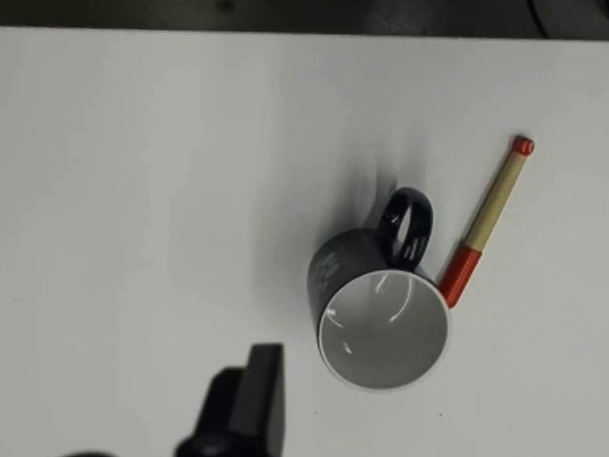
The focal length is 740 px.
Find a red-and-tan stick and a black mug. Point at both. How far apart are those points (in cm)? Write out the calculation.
Red-and-tan stick: pixel (468, 253), depth ≈ 55.0 cm
Black mug: pixel (378, 307), depth ≈ 53.5 cm
Difference in the image plane ≈ 7.8 cm
Depth difference = 55.0 - 53.5 = 1.5 cm
Total distance = √(difference in the image plane² + depth difference²) = √(7.8² + 1.5²) = 7.9 cm
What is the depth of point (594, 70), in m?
0.53
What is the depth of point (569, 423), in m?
0.60
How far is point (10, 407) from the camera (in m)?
0.56
